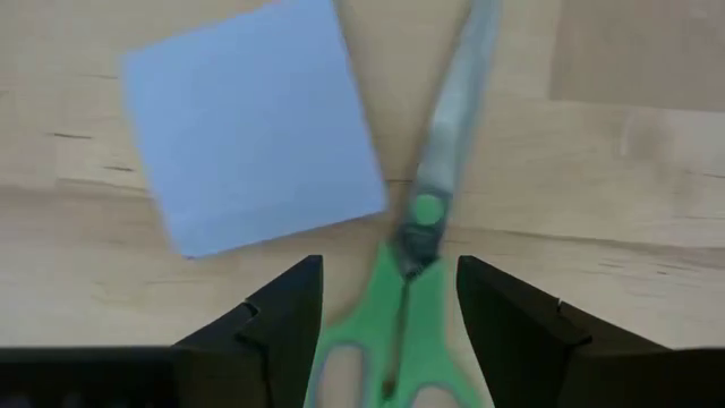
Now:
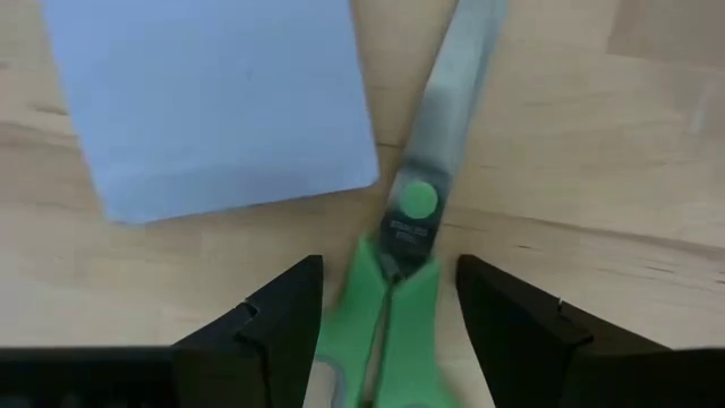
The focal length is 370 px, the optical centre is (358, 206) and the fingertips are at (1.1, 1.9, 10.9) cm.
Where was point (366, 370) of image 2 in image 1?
[388, 352]
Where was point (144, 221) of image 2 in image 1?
[205, 254]
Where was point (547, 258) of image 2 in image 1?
[526, 262]
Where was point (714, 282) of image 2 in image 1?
[655, 273]
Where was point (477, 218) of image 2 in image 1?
[467, 233]
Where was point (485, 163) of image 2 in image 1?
[470, 191]
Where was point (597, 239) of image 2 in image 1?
[561, 244]
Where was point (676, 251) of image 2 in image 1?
[622, 250]
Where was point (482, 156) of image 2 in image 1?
[467, 186]
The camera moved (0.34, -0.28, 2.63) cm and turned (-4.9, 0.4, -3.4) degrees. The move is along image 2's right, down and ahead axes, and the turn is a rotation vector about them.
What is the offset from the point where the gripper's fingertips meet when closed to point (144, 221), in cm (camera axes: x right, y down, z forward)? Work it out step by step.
Same point in image 1: (205, 254)
Lens distortion: small
With the camera's turn undone = (205, 254) rotated by (4.9, -0.4, 3.4) degrees = (201, 213)
Parallax in x = 201 - 144 = 57 px
Pixels from centre = 201 - 358 = -157 px
Depth = (focal length · move right - pixels from centre · move ahead) / parallax = (370 · 0.34 - (-157) · 2.63) / 57 = (125.8 - (-412.91)) / 57 = 538.71 / 57 = 9.5 cm
Right of the camera = (x - centre x) · depth / focal length = (144 - 358) · 9.5 / 370 = -5.5 cm
Down from the camera = (y - centre y) · depth / focal length = (221 - 206) · 9.5 / 370 = 0.4 cm
Offset = (right, down, depth) - fingertips = (-5.5, 0.4, 9.5) - (1.1, 1.9, 10.9) = (-6.6, -1.5, -1.4) cm
Between the fingers? no
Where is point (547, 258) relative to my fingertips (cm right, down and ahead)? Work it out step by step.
Same point in image 1: (526, 262)
Lens distortion: small
With the camera's turn undone = (526, 262) rotated by (4.9, -0.4, 3.4) degrees = (519, 239)
Parallax in x = 519 - 547 = -28 px
Pixels from centre = 519 - 358 = 161 px
Depth = (focal length · move right - pixels from centre · move ahead) / parallax = (370 · 0.34 - 161 · 2.63) / (-28) = (125.8 - 423.43) / (-28) = -297.63 / (-28) = 10.6 cm
Right of the camera = (x - centre x) · depth / focal length = (547 - 358) · 10.6 / 370 = 5.4 cm
Down from the camera = (y - centre y) · depth / focal length = (258 - 206) · 10.6 / 370 = 1.5 cm
Offset = (right, down, depth) - fingertips = (5.4, 1.5, 10.6) - (1.1, 1.9, 10.9) = (4.3, -0.4, -0.3) cm
Between the fingers? maybe
